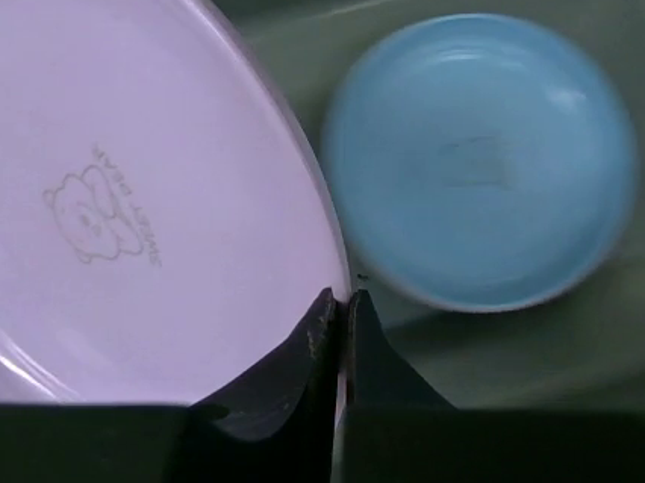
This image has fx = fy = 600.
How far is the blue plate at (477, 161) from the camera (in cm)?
39.9
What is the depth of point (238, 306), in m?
0.166
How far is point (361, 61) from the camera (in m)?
0.411
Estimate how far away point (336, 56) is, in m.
0.439
